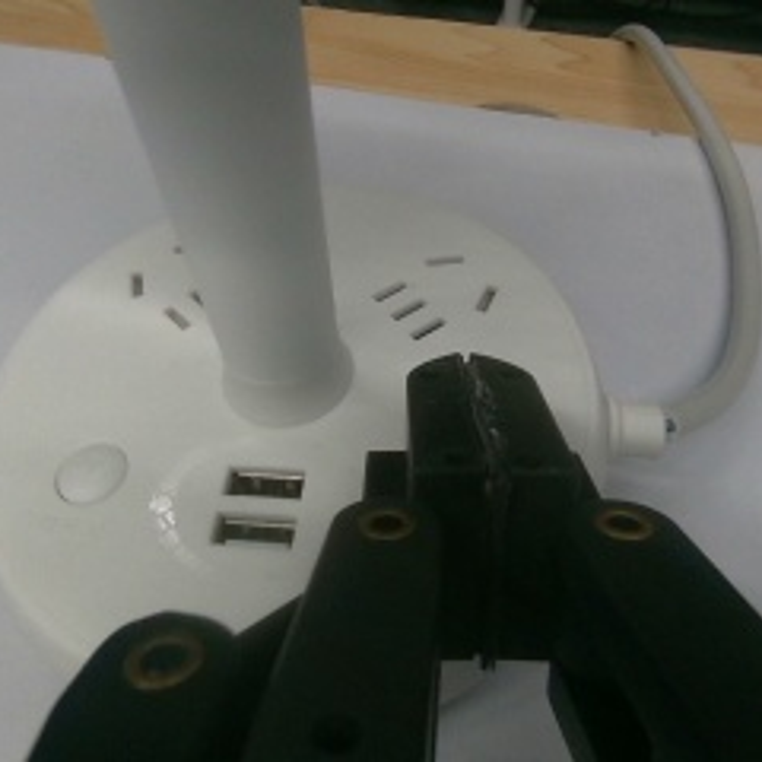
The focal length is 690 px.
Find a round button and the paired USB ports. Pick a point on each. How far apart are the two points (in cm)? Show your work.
Round button: at (93, 474), depth ≈ 11.9 cm
Paired USB ports: at (258, 506), depth ≈ 11.4 cm
Offset in the image plane ≈ 3.0 cm
Depth offset = 11.9 - 11.4 = 0.5 cm
Total distance = √(offset in the image plane² + depth offset²) = √(3.0² + 0.5²) = 3.0 cm
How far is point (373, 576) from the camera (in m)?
0.065
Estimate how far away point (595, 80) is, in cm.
28.5
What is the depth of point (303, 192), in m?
0.093
